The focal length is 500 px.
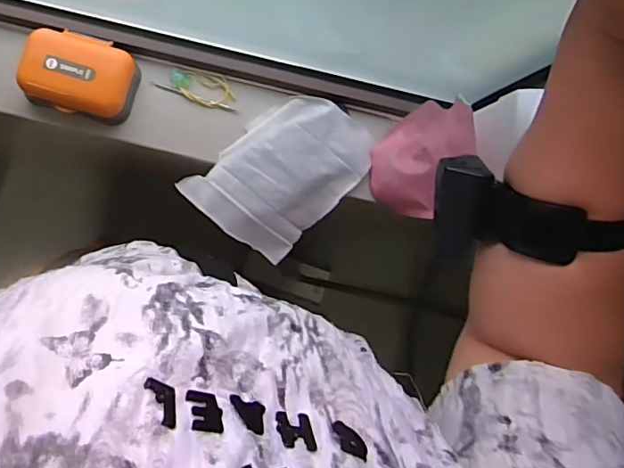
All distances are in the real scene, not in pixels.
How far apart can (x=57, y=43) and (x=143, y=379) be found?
0.42m

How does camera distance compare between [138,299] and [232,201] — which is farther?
[232,201]

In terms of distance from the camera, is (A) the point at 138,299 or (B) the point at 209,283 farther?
(B) the point at 209,283

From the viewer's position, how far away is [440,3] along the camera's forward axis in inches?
21.95

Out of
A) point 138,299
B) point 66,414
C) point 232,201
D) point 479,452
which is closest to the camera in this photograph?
point 66,414

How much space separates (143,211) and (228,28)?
3.114ft

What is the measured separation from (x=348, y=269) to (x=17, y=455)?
4.386ft

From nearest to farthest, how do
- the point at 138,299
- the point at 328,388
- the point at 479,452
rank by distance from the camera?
the point at 138,299 → the point at 328,388 → the point at 479,452

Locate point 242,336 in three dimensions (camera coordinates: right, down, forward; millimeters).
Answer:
(-41, 57, 289)

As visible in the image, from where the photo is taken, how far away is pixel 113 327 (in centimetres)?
25.0

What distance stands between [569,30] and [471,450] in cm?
25.2

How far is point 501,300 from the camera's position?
0.38 metres

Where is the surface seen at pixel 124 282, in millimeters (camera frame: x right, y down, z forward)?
(-109, 28, 281)

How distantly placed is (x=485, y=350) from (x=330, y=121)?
0.30 metres

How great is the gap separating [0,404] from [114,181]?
51.83 inches

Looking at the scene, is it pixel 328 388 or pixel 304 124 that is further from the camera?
pixel 304 124

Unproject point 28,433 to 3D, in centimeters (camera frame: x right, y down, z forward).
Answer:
(-11.2, 7.8, 19.0)

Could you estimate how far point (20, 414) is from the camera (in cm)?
19.3

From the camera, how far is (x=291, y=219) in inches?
23.56

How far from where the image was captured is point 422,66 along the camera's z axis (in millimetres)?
601

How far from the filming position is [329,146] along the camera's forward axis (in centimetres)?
58.7

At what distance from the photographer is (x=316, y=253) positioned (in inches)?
61.61

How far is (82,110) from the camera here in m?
0.51
